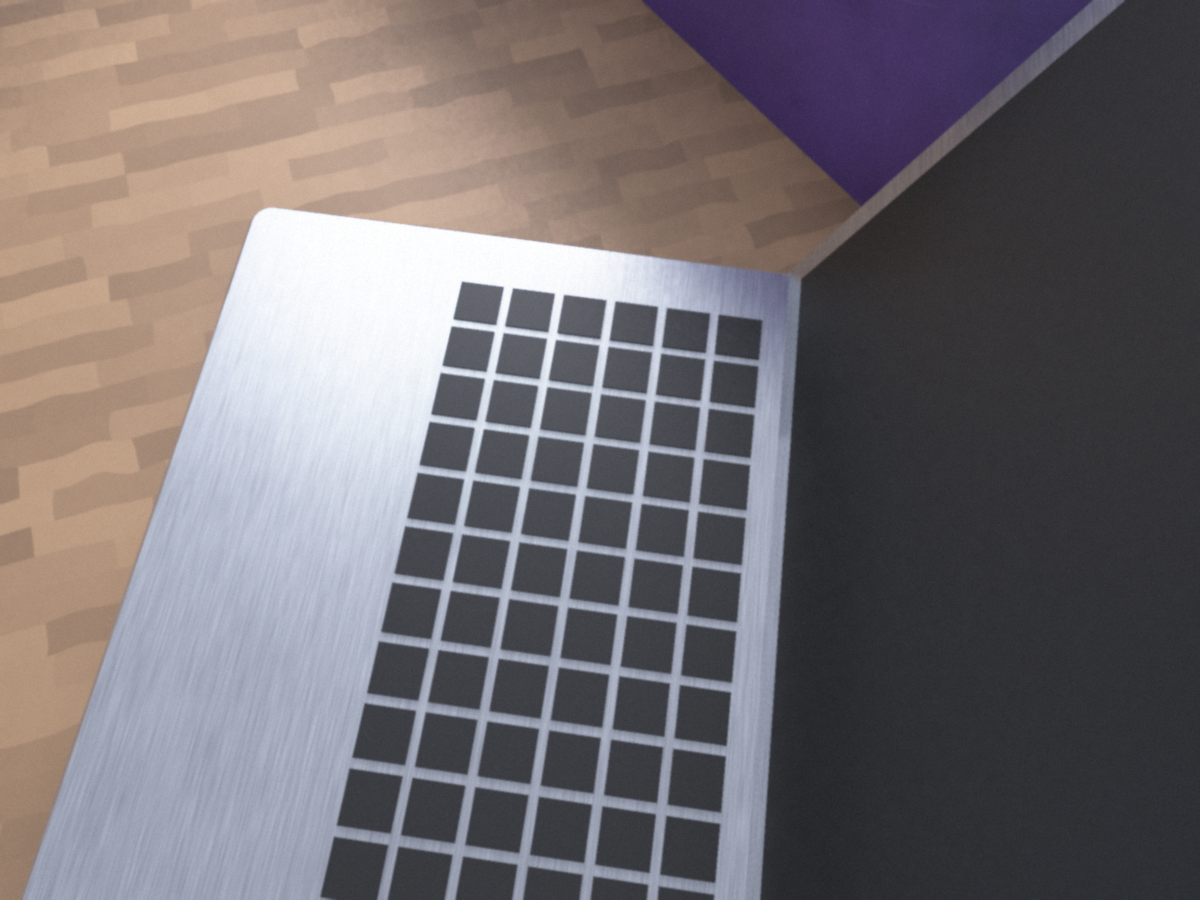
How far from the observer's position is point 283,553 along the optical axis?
29.9cm

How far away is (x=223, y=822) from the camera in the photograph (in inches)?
10.57

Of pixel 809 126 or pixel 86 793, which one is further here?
pixel 809 126

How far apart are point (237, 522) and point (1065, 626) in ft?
0.80

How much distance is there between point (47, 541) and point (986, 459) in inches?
11.61

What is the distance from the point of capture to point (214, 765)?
0.27 metres

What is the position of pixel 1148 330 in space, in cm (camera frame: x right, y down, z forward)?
(10.8, -2.4, 18.1)

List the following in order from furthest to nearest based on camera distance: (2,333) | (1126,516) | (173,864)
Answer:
(2,333) → (173,864) → (1126,516)

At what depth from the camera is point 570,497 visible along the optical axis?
307mm

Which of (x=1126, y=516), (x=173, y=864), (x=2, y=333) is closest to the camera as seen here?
(x=1126, y=516)

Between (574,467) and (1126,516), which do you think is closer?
(1126,516)

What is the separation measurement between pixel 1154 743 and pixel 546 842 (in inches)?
6.62

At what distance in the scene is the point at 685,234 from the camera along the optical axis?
363 millimetres

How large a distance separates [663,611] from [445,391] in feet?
0.35

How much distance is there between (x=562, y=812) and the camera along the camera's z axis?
27.0 centimetres

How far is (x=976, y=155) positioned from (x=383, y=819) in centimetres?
25.1

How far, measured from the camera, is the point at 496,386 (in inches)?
12.68

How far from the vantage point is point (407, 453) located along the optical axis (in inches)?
12.32

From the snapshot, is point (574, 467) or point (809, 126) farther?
point (809, 126)

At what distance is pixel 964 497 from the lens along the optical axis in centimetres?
21.9

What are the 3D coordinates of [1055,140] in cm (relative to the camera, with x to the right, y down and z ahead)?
(11.0, -7.5, 22.2)

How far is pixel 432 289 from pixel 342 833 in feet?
0.61

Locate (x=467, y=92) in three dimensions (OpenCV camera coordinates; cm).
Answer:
(-5.6, -15.1, 38.8)
